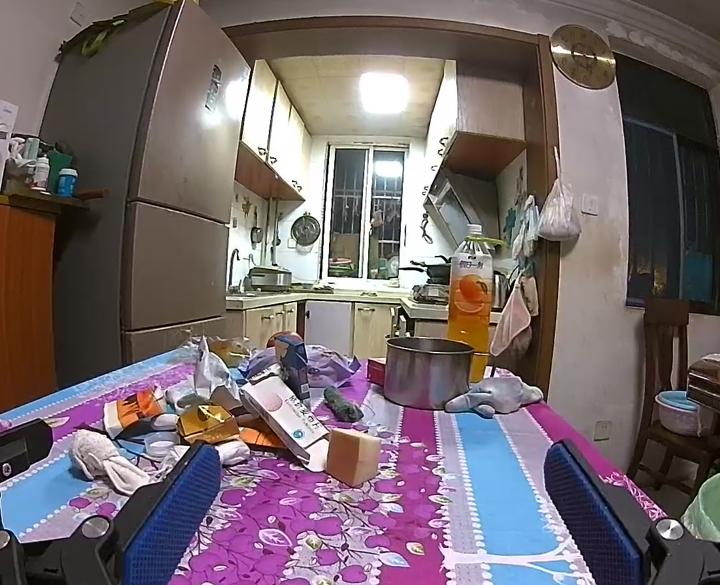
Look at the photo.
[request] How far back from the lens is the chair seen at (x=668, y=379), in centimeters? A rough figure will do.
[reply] 138 centimeters
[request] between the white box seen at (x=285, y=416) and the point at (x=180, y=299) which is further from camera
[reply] the point at (x=180, y=299)
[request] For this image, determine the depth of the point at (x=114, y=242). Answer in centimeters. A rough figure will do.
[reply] 94 centimeters
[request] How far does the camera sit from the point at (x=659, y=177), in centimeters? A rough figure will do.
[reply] 155 centimeters
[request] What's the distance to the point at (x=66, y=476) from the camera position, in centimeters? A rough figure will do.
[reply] 27 centimeters
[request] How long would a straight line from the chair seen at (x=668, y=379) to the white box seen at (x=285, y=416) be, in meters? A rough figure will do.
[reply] 1.78 meters
